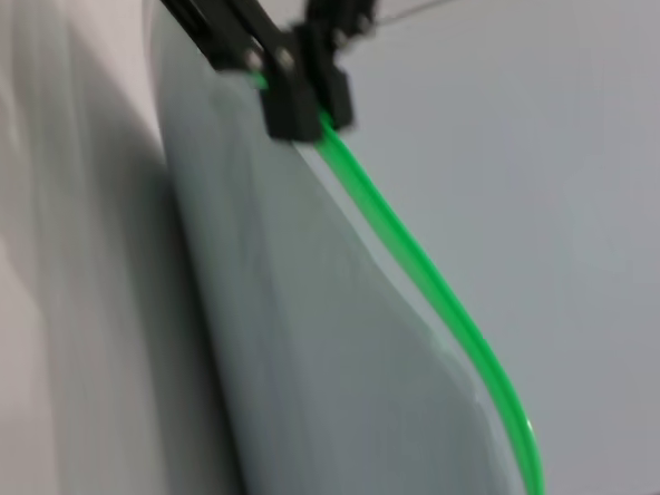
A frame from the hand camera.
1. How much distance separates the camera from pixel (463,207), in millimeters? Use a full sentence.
The depth of pixel (463,207) is 449 millimeters.
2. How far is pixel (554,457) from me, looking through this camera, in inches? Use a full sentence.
Relative to the camera, pixel (554,457) sits at a depth of 15.3 inches.
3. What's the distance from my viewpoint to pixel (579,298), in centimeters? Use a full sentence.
The camera sees pixel (579,298) at a depth of 41.2 centimeters.
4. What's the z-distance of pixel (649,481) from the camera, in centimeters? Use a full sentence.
The range from the camera to pixel (649,481) is 37.5 centimeters.
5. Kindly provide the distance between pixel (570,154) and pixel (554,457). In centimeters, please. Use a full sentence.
distance from pixel (570,154) to pixel (554,457) is roughly 19.6 centimeters
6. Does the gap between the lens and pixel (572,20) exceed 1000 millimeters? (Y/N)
N.
